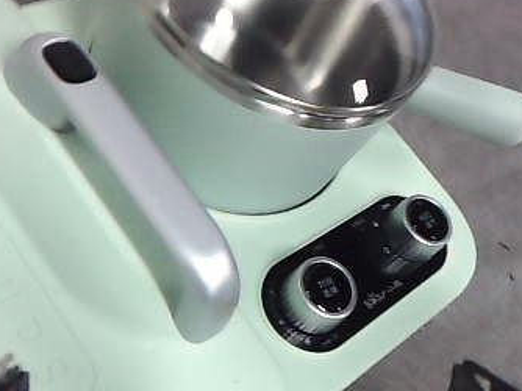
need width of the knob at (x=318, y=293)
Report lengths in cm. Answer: 3.6
